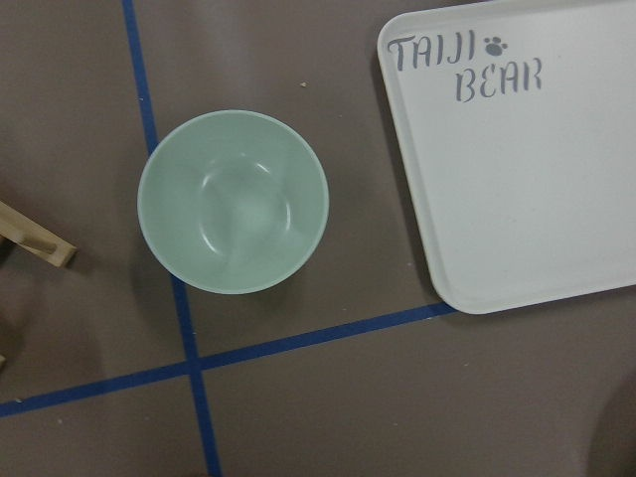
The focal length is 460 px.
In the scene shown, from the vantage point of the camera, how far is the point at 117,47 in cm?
41.4

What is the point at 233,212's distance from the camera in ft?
1.166

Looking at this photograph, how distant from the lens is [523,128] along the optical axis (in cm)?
38.8

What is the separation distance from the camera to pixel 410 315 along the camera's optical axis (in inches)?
14.41

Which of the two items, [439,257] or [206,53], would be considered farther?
[206,53]

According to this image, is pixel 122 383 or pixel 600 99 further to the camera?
pixel 600 99

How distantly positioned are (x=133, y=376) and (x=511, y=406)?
0.293 meters

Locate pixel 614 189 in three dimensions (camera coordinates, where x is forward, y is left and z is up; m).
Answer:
(0.377, -0.243, 0.042)

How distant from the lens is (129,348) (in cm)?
36.6

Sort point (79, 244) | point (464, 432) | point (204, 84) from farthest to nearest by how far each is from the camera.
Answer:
point (204, 84)
point (79, 244)
point (464, 432)

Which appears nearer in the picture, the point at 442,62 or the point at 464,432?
the point at 464,432

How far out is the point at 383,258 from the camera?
37.3 centimetres

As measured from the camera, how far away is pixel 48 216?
38.4 centimetres

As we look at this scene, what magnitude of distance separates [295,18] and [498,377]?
34.9 centimetres

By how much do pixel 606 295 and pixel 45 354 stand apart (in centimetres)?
44.8

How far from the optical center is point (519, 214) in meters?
0.375

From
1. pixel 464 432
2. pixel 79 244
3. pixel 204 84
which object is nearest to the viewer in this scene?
pixel 464 432

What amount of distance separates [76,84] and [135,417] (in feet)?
0.950

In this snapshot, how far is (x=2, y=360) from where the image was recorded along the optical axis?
0.359 m

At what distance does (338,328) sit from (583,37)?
331 mm

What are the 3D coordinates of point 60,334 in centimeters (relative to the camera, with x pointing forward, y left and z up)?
(36.8, 20.6, -7.5)

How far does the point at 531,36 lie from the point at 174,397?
42.6 centimetres

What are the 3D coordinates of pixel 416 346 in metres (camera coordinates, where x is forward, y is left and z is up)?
(0.362, -0.078, -0.083)
